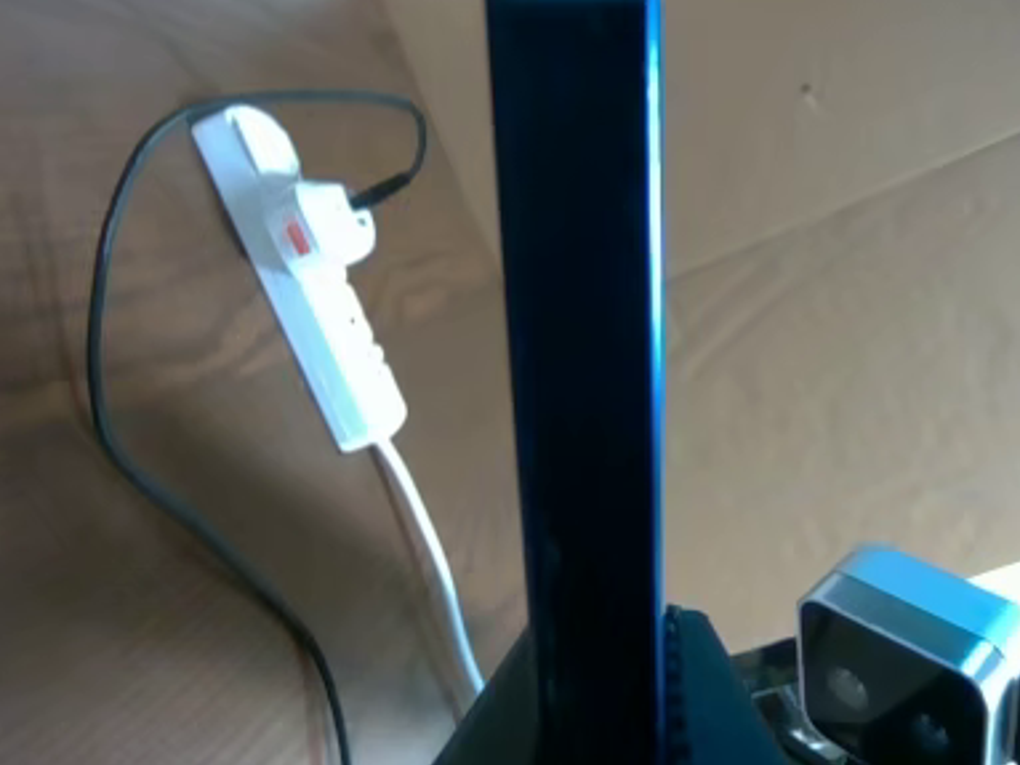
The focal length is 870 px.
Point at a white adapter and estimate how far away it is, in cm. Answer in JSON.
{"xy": [307, 238], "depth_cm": 46.9}
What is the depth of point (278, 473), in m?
0.448
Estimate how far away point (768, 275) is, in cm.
90.2
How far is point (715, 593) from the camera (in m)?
0.973
